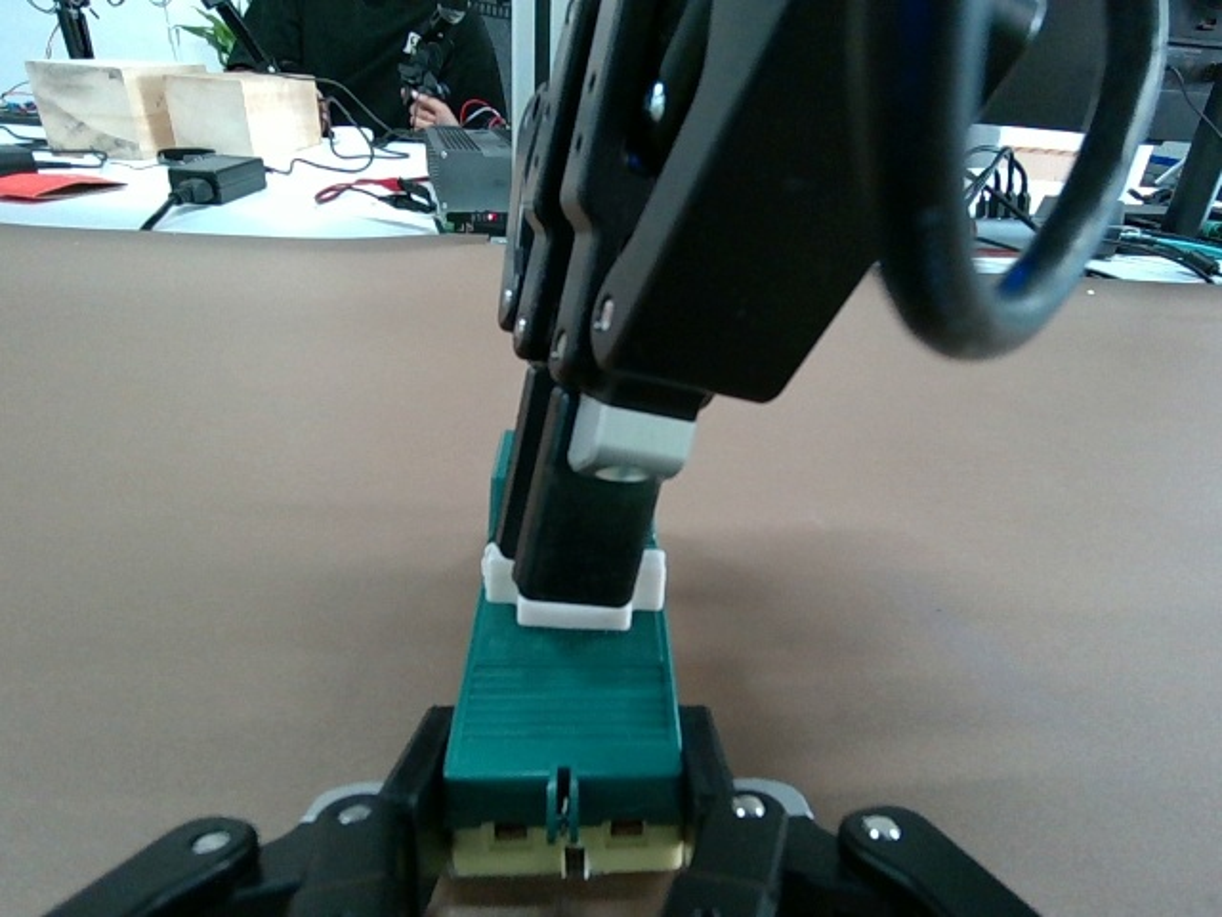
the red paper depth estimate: 650mm
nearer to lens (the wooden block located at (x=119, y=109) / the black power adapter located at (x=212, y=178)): The black power adapter
